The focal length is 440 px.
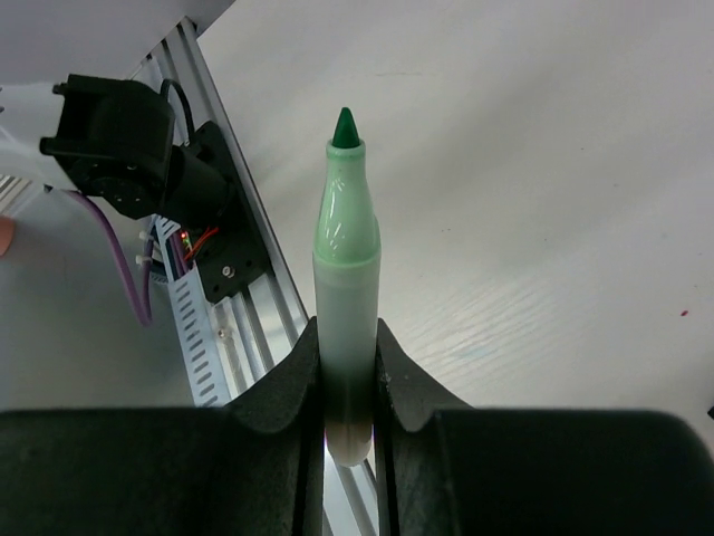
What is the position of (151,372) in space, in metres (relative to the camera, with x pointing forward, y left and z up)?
(0.413, 0.194, -0.098)

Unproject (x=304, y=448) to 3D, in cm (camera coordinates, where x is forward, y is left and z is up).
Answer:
(6.5, 0.8, -2.7)

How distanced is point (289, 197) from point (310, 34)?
0.18 m

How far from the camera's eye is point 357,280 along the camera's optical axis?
0.295 feet

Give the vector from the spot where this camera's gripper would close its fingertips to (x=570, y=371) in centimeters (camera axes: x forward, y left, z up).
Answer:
(9.8, -12.5, -3.7)

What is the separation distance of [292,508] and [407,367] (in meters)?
0.04

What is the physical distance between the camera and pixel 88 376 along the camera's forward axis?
17.95 inches

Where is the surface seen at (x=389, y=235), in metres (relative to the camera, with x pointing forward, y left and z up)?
(0.329, -0.026, 0.026)

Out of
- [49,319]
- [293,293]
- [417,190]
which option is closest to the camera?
[417,190]

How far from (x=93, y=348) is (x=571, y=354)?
462 mm

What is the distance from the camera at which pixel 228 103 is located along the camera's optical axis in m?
0.47

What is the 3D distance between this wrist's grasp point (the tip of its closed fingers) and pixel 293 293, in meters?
0.21

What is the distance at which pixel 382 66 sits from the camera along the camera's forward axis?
1.247 feet

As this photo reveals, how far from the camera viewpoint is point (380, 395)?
89 mm

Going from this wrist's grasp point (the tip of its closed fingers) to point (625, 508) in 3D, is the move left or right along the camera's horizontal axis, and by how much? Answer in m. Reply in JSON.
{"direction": "right", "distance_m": 0.021}

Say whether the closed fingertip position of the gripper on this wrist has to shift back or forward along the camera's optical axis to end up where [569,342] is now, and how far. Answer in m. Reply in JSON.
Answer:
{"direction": "forward", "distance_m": 0.102}

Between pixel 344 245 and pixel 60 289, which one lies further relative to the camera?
pixel 60 289

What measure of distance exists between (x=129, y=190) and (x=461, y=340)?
0.845ft

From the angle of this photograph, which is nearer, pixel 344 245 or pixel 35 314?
pixel 344 245

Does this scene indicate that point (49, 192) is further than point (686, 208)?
Yes

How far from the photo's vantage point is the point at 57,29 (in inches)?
20.81

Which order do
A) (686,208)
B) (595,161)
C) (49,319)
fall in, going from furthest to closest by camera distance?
(49,319)
(595,161)
(686,208)

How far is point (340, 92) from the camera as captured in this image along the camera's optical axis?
395 millimetres

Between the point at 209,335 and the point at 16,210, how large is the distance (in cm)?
48.3

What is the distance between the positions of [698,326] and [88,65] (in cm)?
70.4

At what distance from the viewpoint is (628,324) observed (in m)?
0.24

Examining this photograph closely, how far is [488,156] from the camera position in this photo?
0.31 meters
